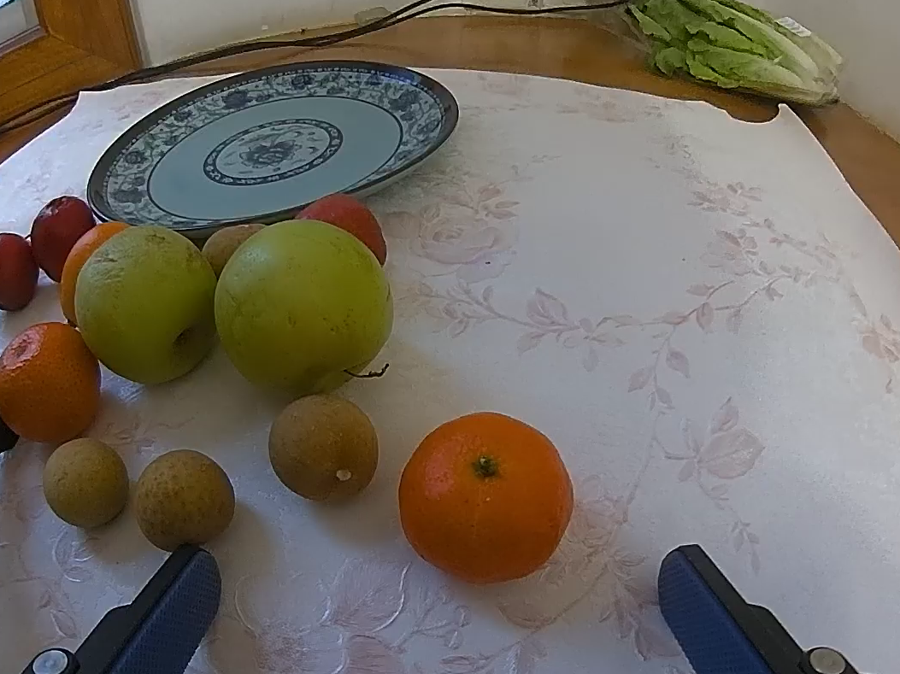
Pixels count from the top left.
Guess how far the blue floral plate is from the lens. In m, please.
Maybe 0.226 meters.
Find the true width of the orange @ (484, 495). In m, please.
Maybe 0.035 meters.
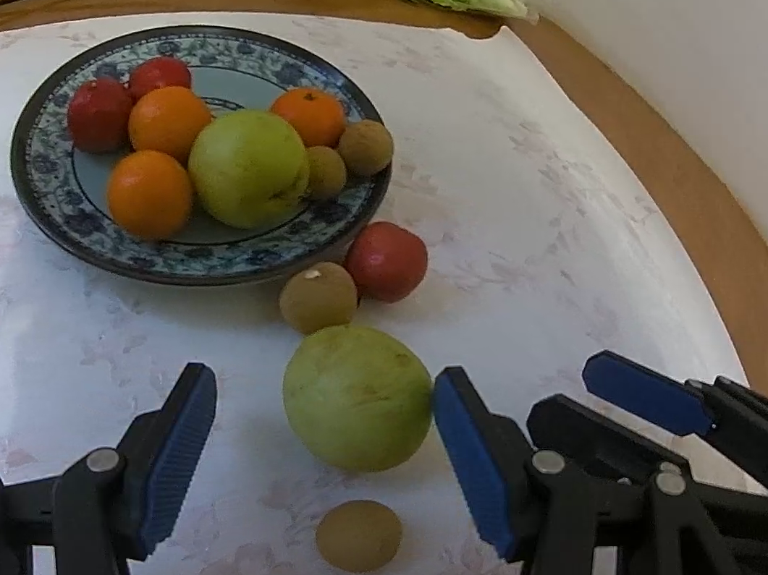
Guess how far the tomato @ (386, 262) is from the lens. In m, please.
Maybe 0.160 meters.
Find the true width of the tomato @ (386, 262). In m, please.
Maybe 0.029 meters.
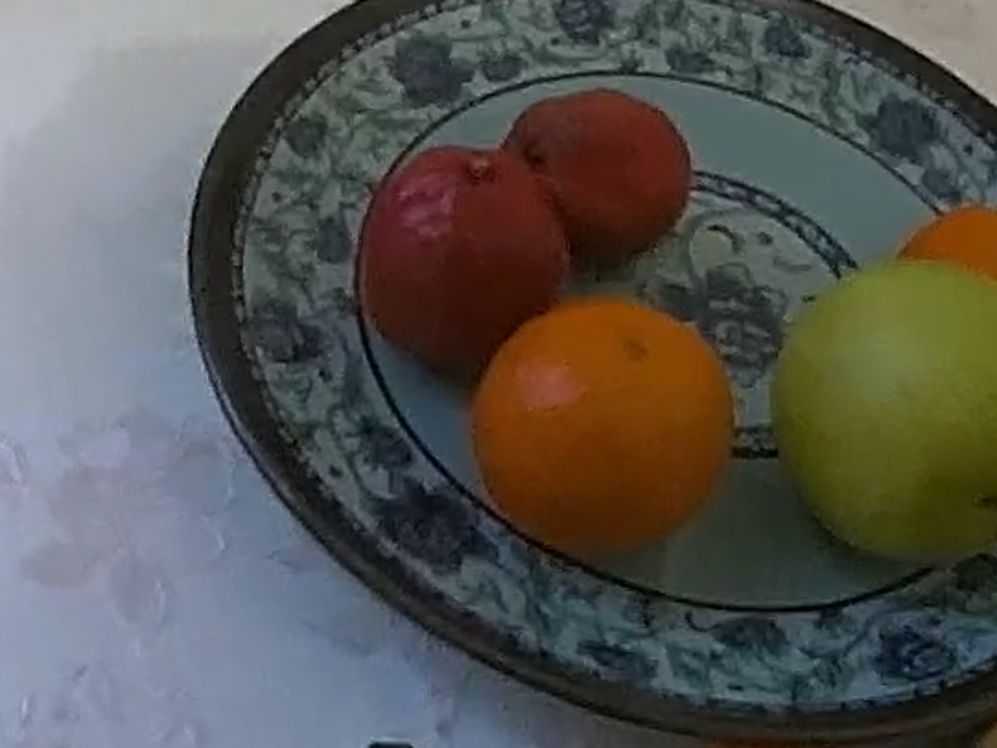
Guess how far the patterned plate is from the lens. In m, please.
Maybe 0.235 meters.
